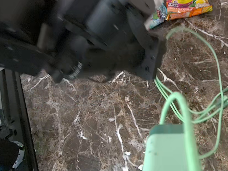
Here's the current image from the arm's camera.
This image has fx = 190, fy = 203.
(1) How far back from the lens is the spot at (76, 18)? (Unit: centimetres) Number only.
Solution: 17.6
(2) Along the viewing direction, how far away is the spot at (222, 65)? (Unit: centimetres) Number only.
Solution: 37.7
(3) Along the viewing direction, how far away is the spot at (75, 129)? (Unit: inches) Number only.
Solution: 19.0
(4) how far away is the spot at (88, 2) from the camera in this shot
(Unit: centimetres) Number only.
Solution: 16.7
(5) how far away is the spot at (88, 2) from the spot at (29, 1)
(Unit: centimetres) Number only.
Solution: 5.7
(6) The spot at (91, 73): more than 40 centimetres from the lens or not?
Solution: no
